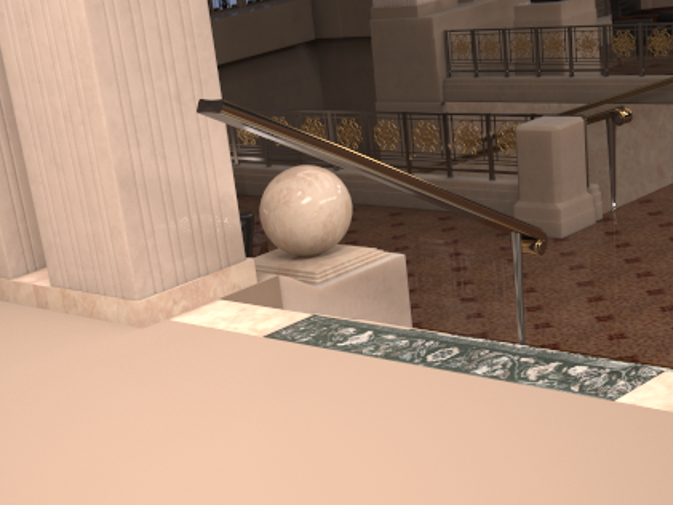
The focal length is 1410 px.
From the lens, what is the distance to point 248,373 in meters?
5.77

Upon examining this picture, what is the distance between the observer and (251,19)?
79.7ft

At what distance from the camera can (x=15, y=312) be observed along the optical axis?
23.5 ft

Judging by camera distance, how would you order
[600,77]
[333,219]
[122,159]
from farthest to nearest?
[600,77]
[333,219]
[122,159]

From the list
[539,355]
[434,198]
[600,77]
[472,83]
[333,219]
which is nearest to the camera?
[539,355]

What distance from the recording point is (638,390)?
5.06 meters

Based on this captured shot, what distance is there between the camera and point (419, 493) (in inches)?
174

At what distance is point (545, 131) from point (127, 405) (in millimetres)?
5903

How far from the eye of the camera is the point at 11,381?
6.07 meters

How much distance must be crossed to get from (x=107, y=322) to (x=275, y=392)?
5.05ft

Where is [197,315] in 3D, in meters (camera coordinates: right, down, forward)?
(-0.65, 0.29, 6.68)

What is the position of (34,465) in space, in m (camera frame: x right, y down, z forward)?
(-1.10, 0.76, 5.06)

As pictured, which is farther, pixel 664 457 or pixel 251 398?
pixel 251 398

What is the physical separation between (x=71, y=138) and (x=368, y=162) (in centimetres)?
136

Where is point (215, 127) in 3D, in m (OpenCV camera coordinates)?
(-0.57, -0.57, 6.85)

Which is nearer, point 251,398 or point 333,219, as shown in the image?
point 251,398

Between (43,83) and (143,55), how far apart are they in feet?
1.62

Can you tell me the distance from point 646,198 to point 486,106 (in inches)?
218

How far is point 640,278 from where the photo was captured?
380 inches

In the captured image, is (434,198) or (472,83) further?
(472,83)

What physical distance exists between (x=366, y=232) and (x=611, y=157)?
201 cm

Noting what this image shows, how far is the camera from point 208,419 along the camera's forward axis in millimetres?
5309

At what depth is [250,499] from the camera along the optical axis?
14.9ft
